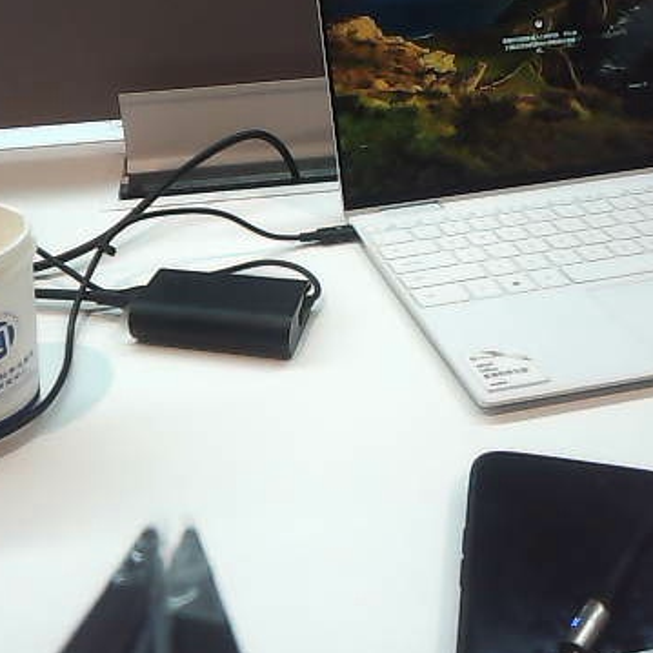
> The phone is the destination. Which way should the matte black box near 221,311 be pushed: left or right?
Right
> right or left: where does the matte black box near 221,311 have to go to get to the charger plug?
Right
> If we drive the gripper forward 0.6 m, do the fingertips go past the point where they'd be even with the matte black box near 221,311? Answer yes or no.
Yes
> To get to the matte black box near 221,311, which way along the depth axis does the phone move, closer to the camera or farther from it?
Farther
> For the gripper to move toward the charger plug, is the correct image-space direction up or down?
Down
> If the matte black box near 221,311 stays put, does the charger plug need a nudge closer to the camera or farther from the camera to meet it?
Farther
